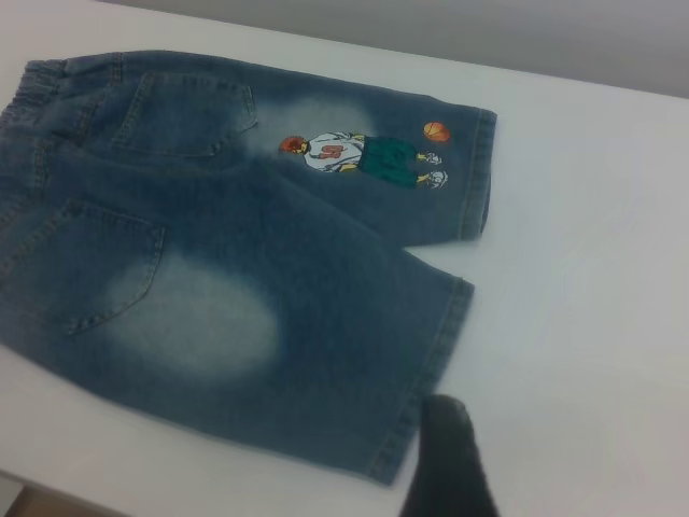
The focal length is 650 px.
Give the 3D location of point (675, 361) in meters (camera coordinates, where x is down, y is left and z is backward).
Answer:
(0.076, -0.262, -0.515)

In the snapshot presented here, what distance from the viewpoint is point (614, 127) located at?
689mm

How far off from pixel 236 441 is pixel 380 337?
0.452ft

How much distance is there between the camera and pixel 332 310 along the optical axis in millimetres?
542

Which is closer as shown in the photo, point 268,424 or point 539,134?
point 268,424

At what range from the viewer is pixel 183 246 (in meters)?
0.57

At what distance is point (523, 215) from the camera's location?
614mm

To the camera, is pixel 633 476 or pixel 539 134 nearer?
pixel 633 476

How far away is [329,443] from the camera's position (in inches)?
18.72

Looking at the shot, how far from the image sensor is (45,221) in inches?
23.29

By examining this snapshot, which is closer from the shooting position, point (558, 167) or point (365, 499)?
point (365, 499)

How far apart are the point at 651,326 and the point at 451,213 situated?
0.19m

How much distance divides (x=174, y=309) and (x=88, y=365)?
3.08 inches

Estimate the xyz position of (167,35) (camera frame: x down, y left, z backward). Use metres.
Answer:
(-0.284, 0.212, -0.818)

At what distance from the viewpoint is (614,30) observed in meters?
0.76

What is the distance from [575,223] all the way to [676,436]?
0.21 metres

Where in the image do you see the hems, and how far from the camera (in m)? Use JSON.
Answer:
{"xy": [459, 294], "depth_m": 0.557}

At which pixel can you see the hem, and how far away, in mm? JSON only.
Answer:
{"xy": [430, 355], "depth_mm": 520}

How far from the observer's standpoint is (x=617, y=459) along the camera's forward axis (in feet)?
1.54
